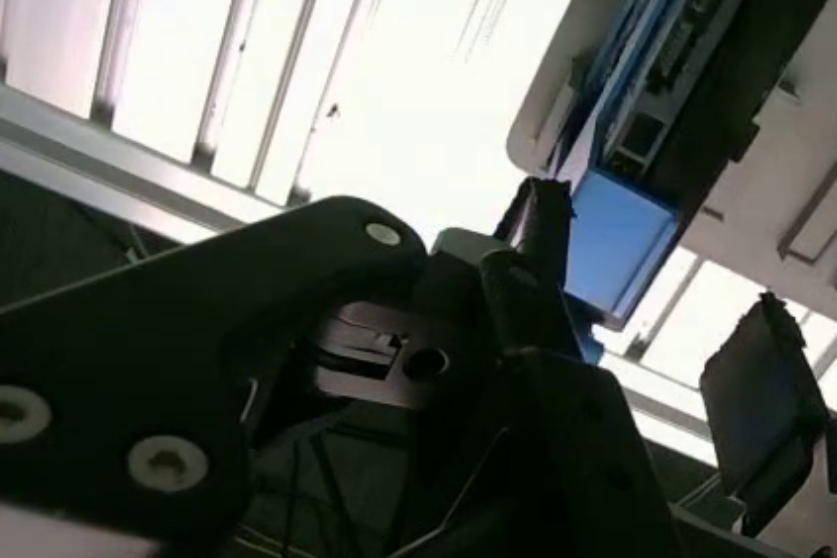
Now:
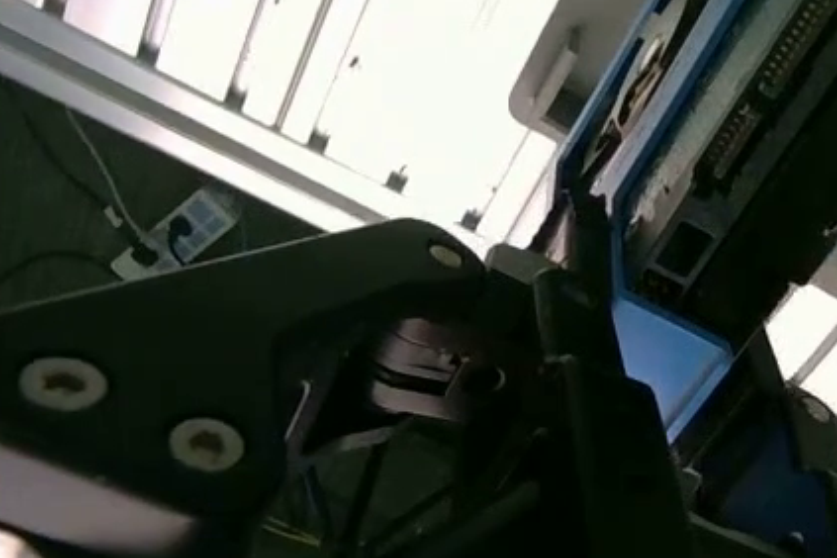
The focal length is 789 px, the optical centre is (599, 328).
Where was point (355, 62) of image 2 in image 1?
[333, 111]
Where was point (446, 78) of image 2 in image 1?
[436, 125]
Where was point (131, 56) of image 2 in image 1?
[84, 119]
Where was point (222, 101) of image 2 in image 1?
[188, 163]
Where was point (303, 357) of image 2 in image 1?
on the gripper
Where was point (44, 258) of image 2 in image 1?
hidden
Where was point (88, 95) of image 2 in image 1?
[40, 165]
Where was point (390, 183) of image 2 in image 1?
hidden
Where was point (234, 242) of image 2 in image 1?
hidden
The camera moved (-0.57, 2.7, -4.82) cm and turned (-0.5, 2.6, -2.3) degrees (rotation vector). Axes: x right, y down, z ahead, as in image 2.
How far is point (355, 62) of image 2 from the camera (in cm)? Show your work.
In image 1: (333, 111)
Lens distortion: small
Corrected for the turn = (333, 111) rotated by (0.5, -2.6, 2.3) degrees = (301, 89)
Shift in x = 301 - 355 = -54 px
Pixels from centre = 301 - 599 = -298 px
Depth = (focal length · move right - pixels from centre · move ahead) / shift = (789 · (-0.57) - (-298) · (-4.82)) / (-54) = (-449.73 - 1436.36) / (-54) = -1886.09 / (-54) = 34.9 cm
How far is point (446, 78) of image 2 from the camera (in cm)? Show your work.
In image 1: (436, 125)
Lens distortion: small
Corrected for the turn = (436, 125) rotated by (0.5, -2.6, 2.3) degrees = (406, 108)
Shift in x = 406 - 446 = -40 px
Pixels from centre = 406 - 599 = -193 px
Depth = (focal length · move right - pixels from centre · move ahead) / shift = (789 · (-0.57) - (-193) · (-4.82)) / (-40) = (-449.73 - 930.26) / (-40) = -1379.99 / (-40) = 34.5 cm
